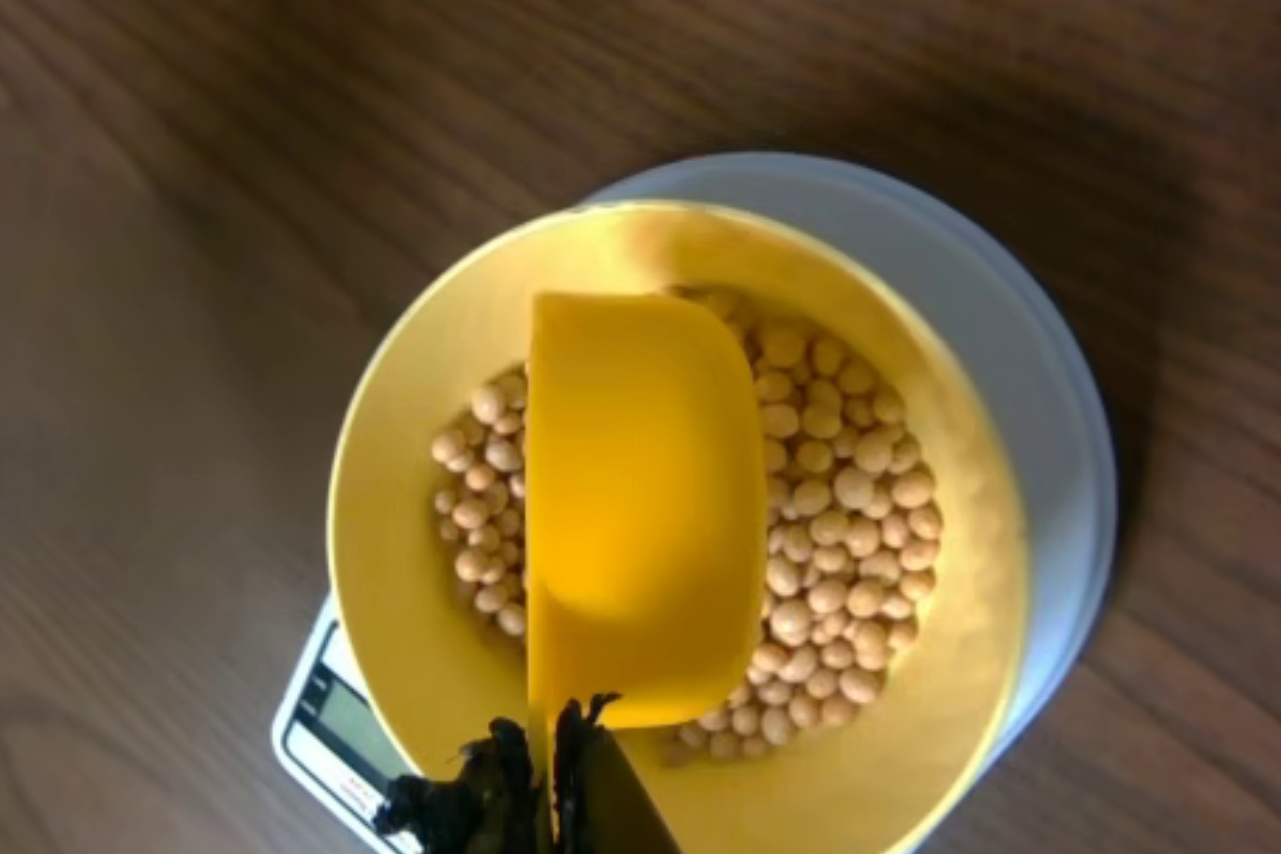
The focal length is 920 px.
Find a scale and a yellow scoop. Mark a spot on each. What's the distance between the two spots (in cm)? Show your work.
Scale: at (908, 237), depth ≈ 16.7 cm
Yellow scoop: at (647, 431), depth ≈ 11.9 cm
Difference across the image ≈ 6.7 cm
Depth difference = 16.7 - 11.9 = 4.8 cm
Distance = sqrt(difference across the image^2 + depth difference^2) = sqrt(6.7^2 + 4.8^2) = 8.2 cm
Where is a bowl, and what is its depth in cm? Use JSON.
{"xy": [790, 821], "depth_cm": 16.1}
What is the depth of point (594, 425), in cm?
11.9
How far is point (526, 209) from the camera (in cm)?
23.8
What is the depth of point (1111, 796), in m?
0.199
